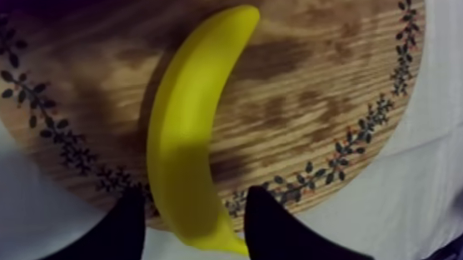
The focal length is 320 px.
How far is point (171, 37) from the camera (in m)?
0.19
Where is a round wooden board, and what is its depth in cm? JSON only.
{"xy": [311, 70], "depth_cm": 20.8}
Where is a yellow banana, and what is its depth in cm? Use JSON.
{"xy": [190, 137], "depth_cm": 16.5}
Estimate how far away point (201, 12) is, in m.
0.19
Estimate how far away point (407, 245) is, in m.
0.28
